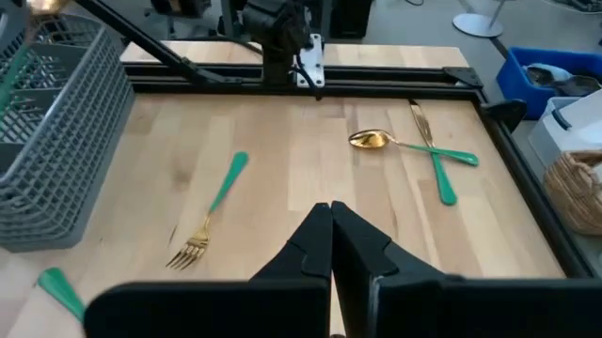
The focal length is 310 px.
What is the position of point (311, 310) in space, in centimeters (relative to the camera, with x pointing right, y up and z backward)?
(0.1, -1.6, -3.5)

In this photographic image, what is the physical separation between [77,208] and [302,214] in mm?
283

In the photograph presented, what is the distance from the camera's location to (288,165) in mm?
469

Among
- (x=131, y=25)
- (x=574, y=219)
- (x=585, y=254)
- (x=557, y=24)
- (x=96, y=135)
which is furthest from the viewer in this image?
(x=557, y=24)

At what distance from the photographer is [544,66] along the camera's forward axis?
1.88 meters

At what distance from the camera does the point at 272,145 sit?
0.49m

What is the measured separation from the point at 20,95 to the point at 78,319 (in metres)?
0.30

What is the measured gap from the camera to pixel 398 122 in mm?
537

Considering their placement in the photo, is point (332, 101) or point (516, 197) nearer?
point (516, 197)

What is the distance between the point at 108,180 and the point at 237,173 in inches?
7.38

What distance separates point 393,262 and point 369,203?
1.221 ft

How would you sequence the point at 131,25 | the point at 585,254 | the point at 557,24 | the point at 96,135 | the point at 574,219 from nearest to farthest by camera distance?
the point at 585,254
the point at 96,135
the point at 131,25
the point at 574,219
the point at 557,24

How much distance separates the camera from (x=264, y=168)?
1.522 feet

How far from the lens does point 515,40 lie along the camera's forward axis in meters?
2.42

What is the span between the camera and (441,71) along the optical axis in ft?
1.98

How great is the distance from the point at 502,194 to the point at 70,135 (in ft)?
1.92

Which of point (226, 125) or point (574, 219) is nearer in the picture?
point (226, 125)

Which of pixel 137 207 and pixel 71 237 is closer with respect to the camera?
pixel 71 237

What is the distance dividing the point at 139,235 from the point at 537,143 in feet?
6.26

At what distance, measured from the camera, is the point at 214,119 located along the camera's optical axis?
53.2cm

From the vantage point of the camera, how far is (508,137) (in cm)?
49.0

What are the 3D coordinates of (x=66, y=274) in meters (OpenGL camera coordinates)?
(-0.274, -0.124, -0.357)

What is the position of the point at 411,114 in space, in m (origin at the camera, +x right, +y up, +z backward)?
(0.202, 0.100, -0.551)
